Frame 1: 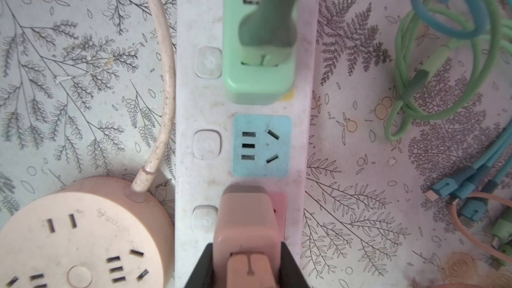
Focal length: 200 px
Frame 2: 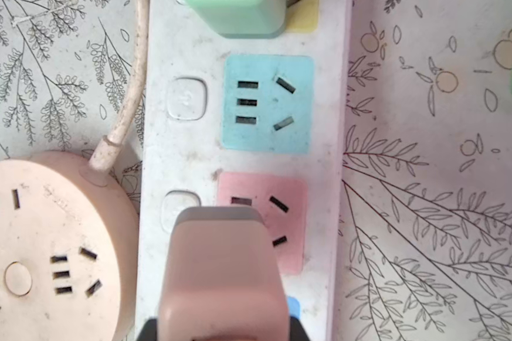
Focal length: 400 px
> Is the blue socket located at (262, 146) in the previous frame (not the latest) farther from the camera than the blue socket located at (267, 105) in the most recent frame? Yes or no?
No
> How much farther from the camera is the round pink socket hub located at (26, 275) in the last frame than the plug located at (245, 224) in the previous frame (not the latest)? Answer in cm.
9.8 cm
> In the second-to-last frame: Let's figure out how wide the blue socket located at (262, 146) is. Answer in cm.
3.4 cm
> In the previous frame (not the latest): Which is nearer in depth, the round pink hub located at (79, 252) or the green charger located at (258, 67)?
The green charger
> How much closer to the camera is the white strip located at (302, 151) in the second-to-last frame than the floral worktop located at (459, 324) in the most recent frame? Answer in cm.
4.3 cm
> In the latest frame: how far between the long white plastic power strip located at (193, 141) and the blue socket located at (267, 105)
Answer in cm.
3.2 cm
